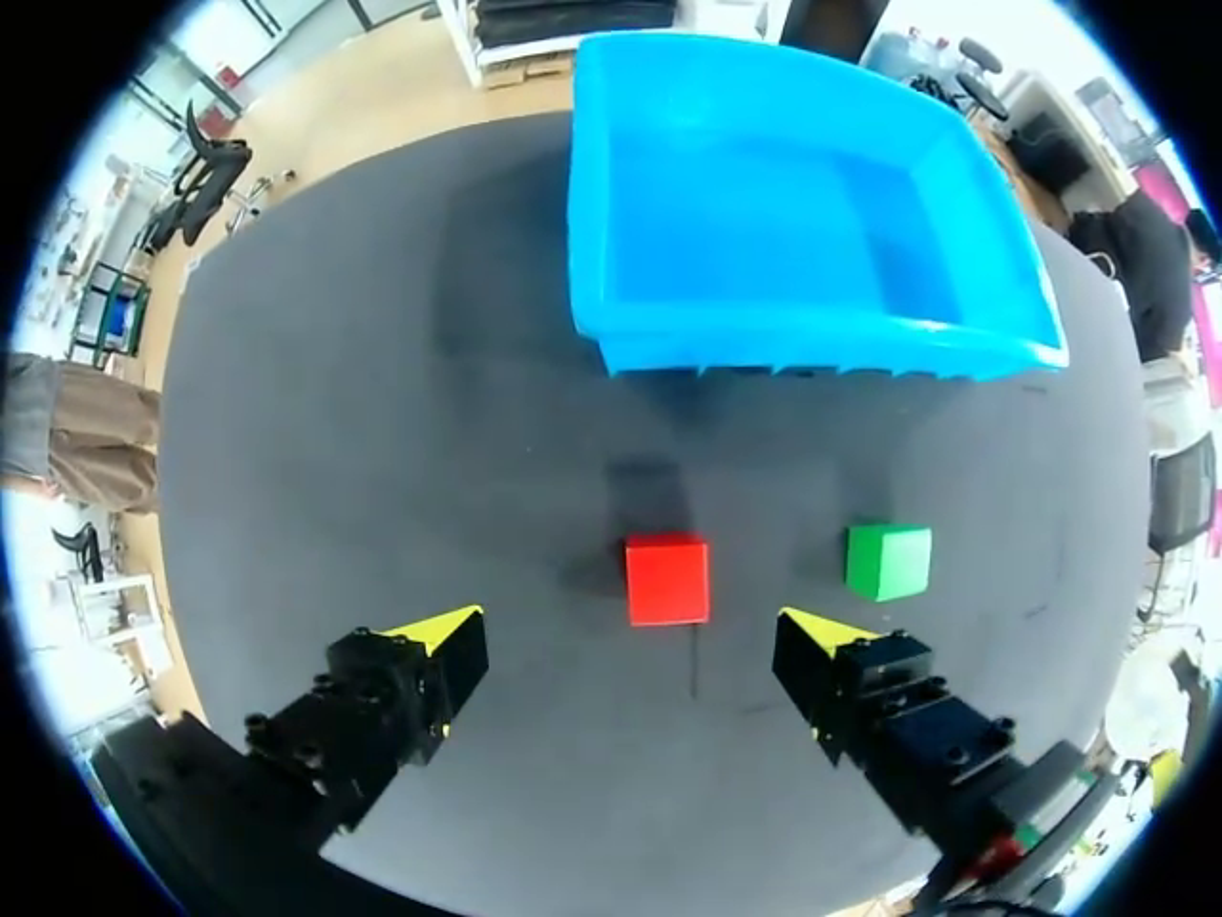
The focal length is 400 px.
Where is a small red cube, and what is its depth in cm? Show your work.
Pixel: (669, 564)
Opposite edges: (629, 581), (707, 578)
Apparent size = sqrt((707 - 629)^2 + (581 - 578)^2) = 78 px
Physical size ≈ 2.8 cm
Depth = focal length * physical size / apparent size = 400 * 2.8 / 78 = 14.4 cm
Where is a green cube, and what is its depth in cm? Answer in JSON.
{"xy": [888, 554], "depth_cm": 13.7}
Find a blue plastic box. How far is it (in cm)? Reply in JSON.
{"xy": [778, 209], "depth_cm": 16.5}
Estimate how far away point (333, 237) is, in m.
0.17
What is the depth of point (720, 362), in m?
0.15
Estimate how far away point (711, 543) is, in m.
0.17
